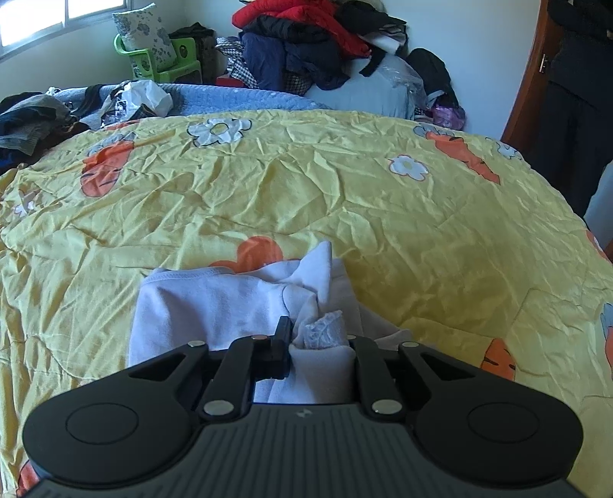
<question>What margin of depth does the spot at pixel x=240, y=110 have over the spot at pixel x=405, y=325 (mm)?</question>
<answer>251 mm</answer>
<question>What margin of depth does the spot at pixel x=357, y=71 have over the spot at pixel x=538, y=280 (mm)?</question>
<answer>941 mm</answer>
<question>What margin of depth does the spot at pixel x=428, y=94 have over the spot at pixel x=220, y=284 (mm)?</question>
<answer>1075 mm</answer>
<question>Give me the range from the camera to the spot at pixel x=135, y=338. Measure in mm.</question>
<answer>155 mm</answer>
